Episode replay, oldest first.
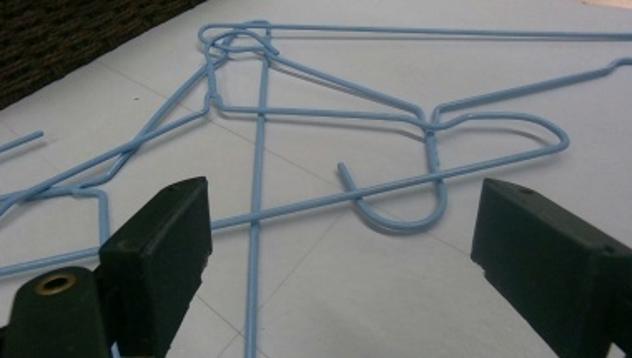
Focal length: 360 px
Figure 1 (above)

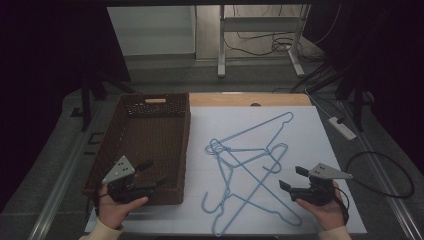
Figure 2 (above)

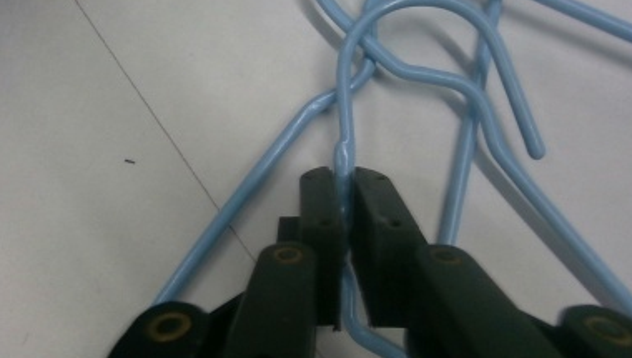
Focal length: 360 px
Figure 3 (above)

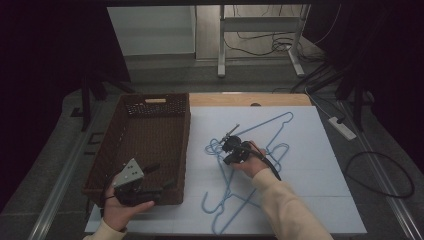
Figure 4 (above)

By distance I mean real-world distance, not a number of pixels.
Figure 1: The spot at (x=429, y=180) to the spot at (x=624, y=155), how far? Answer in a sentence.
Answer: The segment joining the spot at (x=429, y=180) and the spot at (x=624, y=155) has a length of 114 millimeters.
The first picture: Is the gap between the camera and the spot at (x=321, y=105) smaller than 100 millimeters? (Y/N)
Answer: N.
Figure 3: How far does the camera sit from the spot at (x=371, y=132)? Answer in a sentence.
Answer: The estimated depth of the spot at (x=371, y=132) from the camera is 115 millimeters.
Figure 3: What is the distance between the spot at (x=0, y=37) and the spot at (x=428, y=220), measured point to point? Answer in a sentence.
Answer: The spot at (x=0, y=37) and the spot at (x=428, y=220) sit about 154 millimeters from each other.
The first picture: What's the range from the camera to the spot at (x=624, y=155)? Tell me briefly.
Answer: The depth at the spot at (x=624, y=155) is 210 millimeters.
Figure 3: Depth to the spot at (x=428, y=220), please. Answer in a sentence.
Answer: The estimated depth of the spot at (x=428, y=220) from the camera is 111 millimeters.
